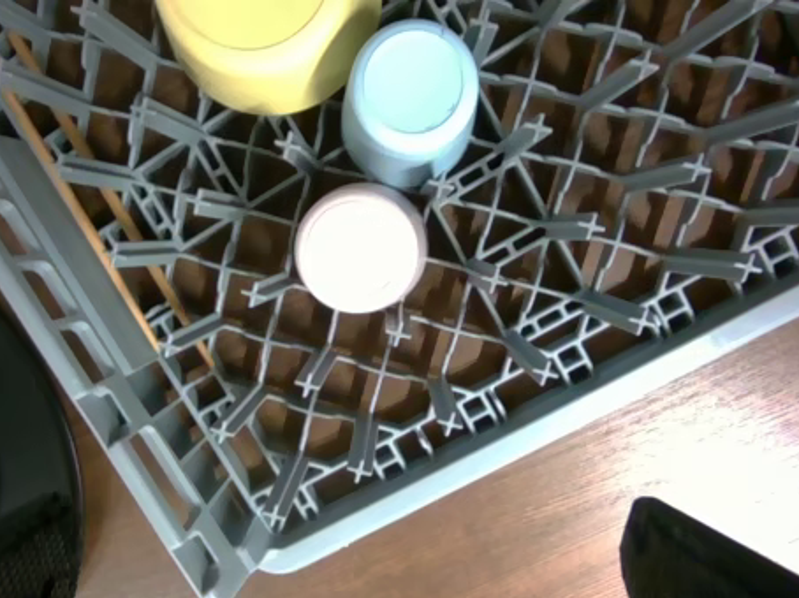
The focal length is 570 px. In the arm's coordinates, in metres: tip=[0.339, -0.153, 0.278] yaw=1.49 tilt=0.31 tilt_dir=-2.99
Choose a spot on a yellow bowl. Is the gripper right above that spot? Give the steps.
Yellow bowl: at (266, 51)
Spot straight below the gripper: (382, 317)
Gap right in the picture ≈ -0.054 m
Gap up in the picture ≈ 0.136 m
Picture right, in the arm's axes = (cos(yaw), sin(yaw)) = (cos(1.49), sin(1.49)) = (0.081, 0.997)
Picture up, in the arm's axes = (-sin(yaw), cos(yaw)) = (-0.997, 0.081)
Move = gap right · picture right + gap up · picture up = -0.054 · (0.081, 0.997) + 0.136 · (-0.997, 0.081) = (-0.140, -0.043) m
Goal = tip + move = (0.339, -0.153) + (-0.140, -0.043) = (0.199, -0.196) m
Distance to move = √((-0.140)² + (-0.043)²) = 0.146 m
Lined up (within 0.02 m)? 0.146 ≥ 0.02, so no
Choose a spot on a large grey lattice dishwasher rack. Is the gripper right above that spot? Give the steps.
Large grey lattice dishwasher rack: at (673, 201)
Spot straight below the gripper: (382, 317)
Gap right in the picture ≈ 0.177 m
Gap up in the picture ≈ 0.072 m
Picture right, in the arm's axes = (cos(yaw), sin(yaw)) = (cos(1.49), sin(1.49)) = (0.081, 0.997)
Picture up, in the arm's axes = (-sin(yaw), cos(yaw)) = (-0.997, 0.081)
Move = gap right · picture right + gap up · picture up = 0.177 · (0.081, 0.997) + 0.072 · (-0.997, 0.081) = (-0.057, 0.182) m
Goal = tip + move = (0.339, -0.153) + (-0.057, 0.182) = (0.282, 0.029) m
Distance to move = √((-0.057)² + 0.182²) = 0.191 m
Lined up (within 0.02 m)? 0.191 ≥ 0.02, so no
